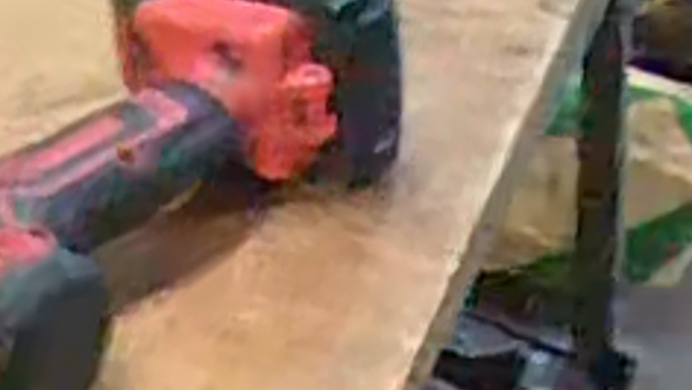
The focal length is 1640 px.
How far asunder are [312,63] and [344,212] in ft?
0.158

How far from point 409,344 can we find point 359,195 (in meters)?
0.075

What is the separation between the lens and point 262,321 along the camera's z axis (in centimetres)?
48.2

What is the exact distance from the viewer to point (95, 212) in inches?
18.81

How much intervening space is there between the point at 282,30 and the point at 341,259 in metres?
0.074

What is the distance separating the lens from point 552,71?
0.613 metres

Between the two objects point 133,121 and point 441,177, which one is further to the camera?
point 441,177

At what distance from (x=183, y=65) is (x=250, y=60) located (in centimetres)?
2.8

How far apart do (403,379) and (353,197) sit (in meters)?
0.084

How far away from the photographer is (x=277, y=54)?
1.669 ft

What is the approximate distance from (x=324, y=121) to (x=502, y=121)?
99 mm

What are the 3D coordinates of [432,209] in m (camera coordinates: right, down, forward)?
(0.028, 0.005, 0.543)

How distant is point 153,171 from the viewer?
1.587 ft

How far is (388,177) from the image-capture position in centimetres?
53.9

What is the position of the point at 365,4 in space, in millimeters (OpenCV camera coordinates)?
(6, -60, 518)

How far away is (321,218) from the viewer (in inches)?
20.20

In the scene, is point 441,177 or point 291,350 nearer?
point 291,350

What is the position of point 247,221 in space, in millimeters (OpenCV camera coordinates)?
(-30, 8, 501)

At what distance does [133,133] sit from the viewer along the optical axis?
49.1 centimetres

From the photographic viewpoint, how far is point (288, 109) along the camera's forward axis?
0.513 metres
